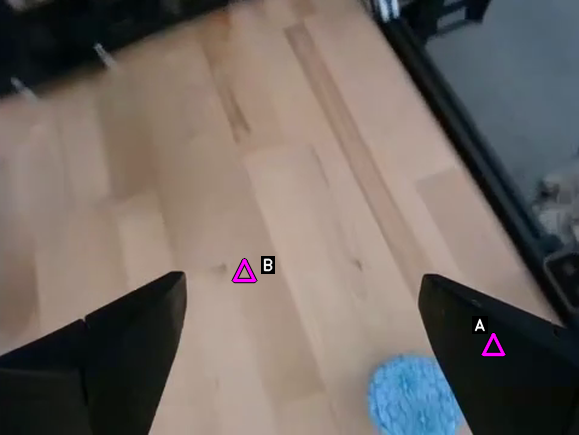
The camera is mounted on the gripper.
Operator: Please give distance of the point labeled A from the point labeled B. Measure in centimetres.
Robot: 28.9
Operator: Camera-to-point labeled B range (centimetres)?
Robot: 35.5
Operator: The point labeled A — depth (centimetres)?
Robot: 7.9
